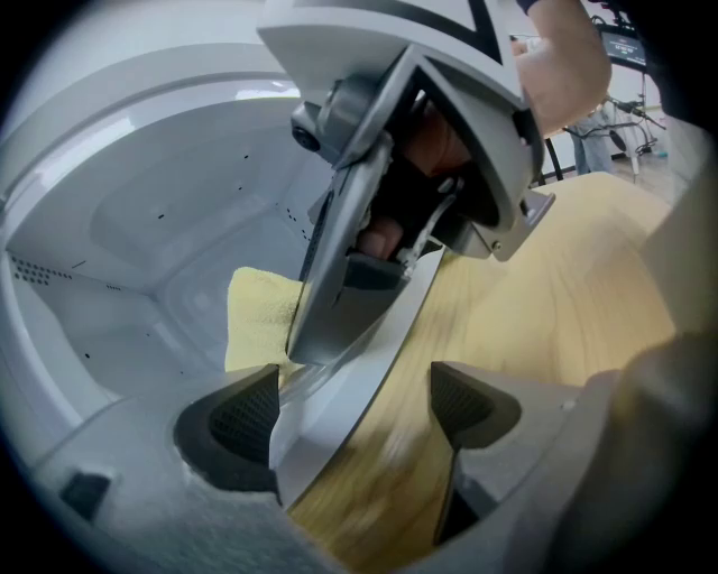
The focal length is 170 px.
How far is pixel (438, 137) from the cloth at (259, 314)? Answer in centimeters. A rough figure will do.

approx. 13 cm

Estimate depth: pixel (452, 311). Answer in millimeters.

approx. 143 mm

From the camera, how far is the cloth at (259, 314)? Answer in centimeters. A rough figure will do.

approx. 10 cm

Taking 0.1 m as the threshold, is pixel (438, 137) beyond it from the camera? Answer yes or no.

no

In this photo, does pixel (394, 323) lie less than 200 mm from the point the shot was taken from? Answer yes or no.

yes

